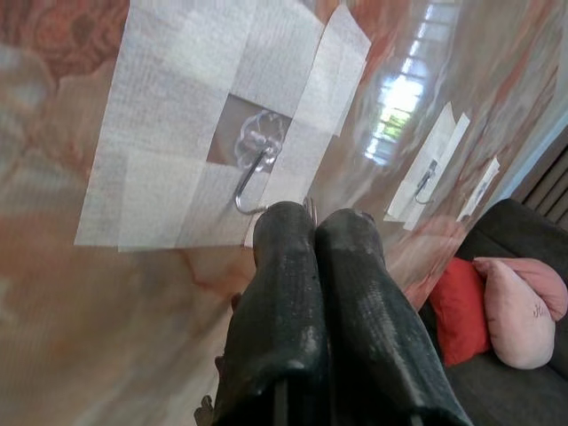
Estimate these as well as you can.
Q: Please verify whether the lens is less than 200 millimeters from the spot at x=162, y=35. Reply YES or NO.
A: YES.
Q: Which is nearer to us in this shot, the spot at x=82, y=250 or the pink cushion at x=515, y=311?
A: The spot at x=82, y=250.
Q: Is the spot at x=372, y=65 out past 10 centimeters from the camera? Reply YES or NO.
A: YES.
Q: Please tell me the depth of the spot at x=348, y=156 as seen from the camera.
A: 18.8 centimeters.
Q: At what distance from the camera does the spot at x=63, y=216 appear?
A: 9.5 centimeters.
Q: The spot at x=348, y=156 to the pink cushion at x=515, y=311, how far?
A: 108.8 centimeters.
